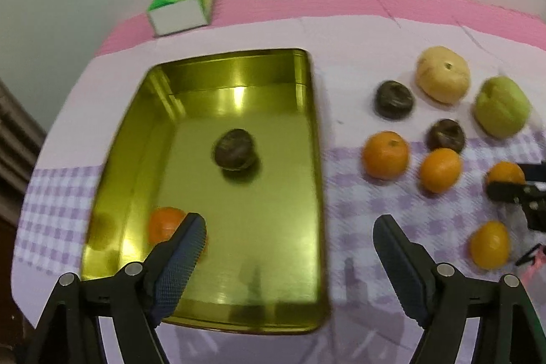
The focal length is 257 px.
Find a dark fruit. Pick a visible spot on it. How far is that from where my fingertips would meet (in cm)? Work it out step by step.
Where the fingertips would meet: at (288, 214), depth ≈ 13.1 cm
Dark fruit: at (234, 149), depth ≈ 20.5 cm
Forward = object depth - fingertip depth = 20.5 - 13.1 = 7.4 cm
Right of the fingertips ≈ -4.4 cm
Down from the fingertips ≈ -3.3 cm
Straight-line distance = √(forward² + right² + down²) = √(7.4² + (-4.4)² + (-3.3)²) = 9.2 cm
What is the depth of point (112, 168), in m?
0.18
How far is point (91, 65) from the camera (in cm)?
36.0
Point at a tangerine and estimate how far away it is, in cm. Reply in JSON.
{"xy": [164, 224], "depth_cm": 16.3}
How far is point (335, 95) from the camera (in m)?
0.27
